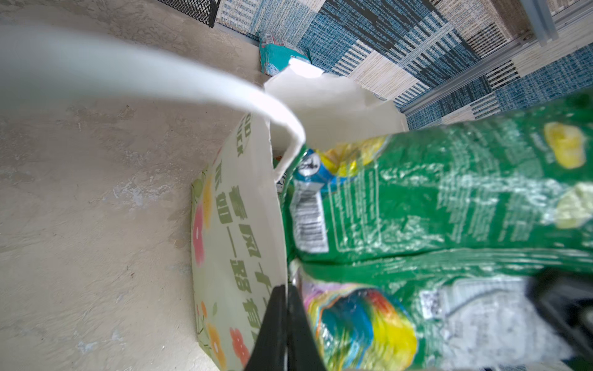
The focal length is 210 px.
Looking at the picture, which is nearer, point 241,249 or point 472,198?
point 472,198

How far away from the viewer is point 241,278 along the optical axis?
0.456 feet

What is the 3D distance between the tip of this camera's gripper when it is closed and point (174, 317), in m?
0.257

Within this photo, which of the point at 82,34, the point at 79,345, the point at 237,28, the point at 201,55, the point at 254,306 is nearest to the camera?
the point at 254,306

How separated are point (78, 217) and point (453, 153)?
368 mm

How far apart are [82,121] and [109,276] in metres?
0.194

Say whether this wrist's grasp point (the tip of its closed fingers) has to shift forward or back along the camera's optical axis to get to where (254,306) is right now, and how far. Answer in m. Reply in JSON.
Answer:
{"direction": "forward", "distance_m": 0.030}

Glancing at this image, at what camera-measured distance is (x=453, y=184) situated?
96 mm

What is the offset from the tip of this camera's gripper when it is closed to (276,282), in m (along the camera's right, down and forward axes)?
(-0.005, -0.005, 0.004)

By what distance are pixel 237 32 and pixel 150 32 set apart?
18.3 cm

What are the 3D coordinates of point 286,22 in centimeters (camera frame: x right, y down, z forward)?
(0.0, -34.6, 48.6)

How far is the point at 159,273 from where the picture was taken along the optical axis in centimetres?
27.5

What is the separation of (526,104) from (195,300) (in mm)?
946

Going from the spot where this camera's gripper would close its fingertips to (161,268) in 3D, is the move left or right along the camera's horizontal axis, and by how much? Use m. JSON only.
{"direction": "left", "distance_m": 0.168}

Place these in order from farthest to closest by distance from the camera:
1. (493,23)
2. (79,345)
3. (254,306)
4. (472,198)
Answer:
(493,23)
(79,345)
(254,306)
(472,198)

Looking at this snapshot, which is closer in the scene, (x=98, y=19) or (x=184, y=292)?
(x=184, y=292)

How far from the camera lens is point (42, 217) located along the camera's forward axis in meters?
0.234

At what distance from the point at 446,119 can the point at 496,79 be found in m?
0.160

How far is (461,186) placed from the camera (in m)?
0.096

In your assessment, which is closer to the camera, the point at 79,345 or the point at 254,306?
the point at 254,306

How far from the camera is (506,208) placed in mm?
94

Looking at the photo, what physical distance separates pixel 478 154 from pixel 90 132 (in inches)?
15.78

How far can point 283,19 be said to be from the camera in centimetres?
48.1

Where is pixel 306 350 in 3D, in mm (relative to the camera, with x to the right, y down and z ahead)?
(6, 48, 62)

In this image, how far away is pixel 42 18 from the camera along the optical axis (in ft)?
0.940

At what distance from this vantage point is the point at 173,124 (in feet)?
1.108

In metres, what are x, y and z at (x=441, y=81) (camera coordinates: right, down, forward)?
(0.562, -0.335, 0.751)
